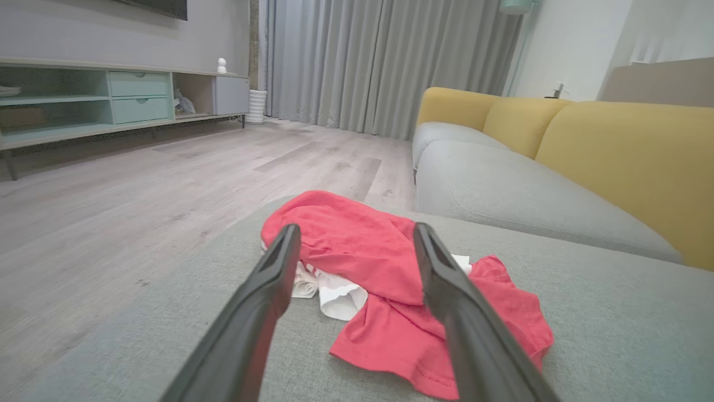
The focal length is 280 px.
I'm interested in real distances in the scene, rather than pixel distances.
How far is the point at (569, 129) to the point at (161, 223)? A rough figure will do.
6 feet.
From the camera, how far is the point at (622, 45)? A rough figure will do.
5 feet.
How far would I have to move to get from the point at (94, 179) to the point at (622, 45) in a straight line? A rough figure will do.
9 feet.
